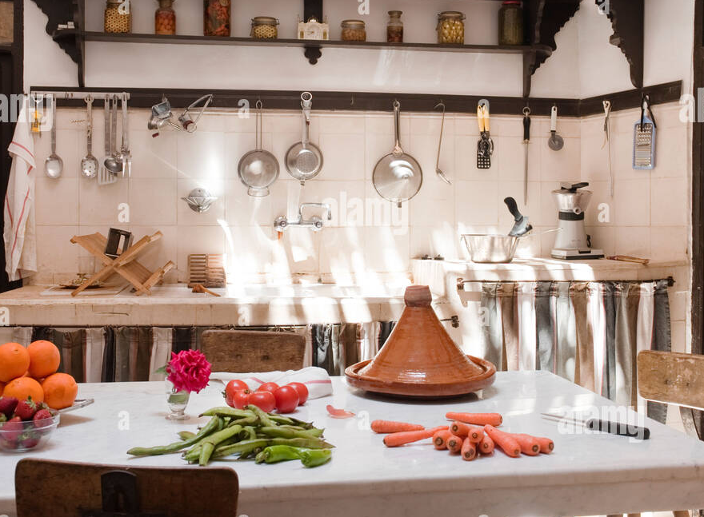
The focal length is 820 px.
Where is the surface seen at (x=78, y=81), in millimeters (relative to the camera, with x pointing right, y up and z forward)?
(-1377, 896, 4175)

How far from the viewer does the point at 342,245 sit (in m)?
4.41

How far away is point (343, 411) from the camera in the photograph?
6.67ft

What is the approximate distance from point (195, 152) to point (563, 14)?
2.13m

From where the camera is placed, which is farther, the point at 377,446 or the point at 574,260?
the point at 574,260

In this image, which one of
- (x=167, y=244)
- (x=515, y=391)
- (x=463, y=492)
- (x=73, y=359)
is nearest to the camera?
(x=463, y=492)

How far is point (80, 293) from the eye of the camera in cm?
377

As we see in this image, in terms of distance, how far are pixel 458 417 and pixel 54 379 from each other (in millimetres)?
952

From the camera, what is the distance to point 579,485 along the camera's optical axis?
161 cm

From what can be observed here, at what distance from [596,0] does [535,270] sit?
5.27 feet

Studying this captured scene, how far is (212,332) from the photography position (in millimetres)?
2821

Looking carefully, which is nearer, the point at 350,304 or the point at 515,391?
the point at 515,391

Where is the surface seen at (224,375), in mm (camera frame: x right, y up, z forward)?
(-385, -352, 2500)

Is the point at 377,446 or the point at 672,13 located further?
the point at 672,13

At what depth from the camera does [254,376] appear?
2355mm

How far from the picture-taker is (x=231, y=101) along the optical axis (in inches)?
169

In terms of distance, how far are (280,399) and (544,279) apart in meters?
2.04

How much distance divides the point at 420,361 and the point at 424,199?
95.2 inches

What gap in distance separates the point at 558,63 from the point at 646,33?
59cm

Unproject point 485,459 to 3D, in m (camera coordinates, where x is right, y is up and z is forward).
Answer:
(0.27, -0.41, 1.68)

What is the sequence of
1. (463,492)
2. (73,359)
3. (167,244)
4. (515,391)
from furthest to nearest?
(167,244)
(73,359)
(515,391)
(463,492)

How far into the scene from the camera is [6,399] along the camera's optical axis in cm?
176

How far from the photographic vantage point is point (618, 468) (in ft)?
5.29
